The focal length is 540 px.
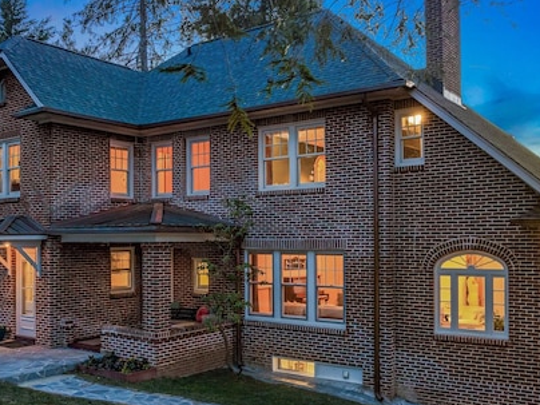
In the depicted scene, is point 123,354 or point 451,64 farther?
point 451,64

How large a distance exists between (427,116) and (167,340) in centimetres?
719

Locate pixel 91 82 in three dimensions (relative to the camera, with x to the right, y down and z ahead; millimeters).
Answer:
(-5190, -3481, 15787)

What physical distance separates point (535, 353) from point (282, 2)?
7.87 meters

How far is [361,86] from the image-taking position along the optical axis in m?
11.4

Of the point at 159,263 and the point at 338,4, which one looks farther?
the point at 159,263

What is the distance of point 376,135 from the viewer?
11434 mm

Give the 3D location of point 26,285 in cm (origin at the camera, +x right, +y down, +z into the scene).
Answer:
(-656, 223, 1425)

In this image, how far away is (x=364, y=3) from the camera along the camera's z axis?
581 centimetres

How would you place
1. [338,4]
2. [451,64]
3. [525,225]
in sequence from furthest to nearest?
[451,64] → [525,225] → [338,4]

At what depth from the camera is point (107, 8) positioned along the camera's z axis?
624 inches

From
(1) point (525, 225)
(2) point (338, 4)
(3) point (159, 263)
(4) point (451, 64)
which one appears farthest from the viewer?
(4) point (451, 64)

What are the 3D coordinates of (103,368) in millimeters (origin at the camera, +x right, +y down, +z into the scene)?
(-3553, 3538, 11264)

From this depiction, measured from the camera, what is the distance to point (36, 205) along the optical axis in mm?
13594

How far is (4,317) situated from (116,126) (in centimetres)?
613

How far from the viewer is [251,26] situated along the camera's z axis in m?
6.71

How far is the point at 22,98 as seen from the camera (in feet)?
46.8

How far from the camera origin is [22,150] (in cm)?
1408

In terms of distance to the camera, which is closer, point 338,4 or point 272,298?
point 338,4

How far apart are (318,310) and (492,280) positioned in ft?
12.3

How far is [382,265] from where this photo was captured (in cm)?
1138

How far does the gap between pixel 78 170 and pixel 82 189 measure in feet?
1.65

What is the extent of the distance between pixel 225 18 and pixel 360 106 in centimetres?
687
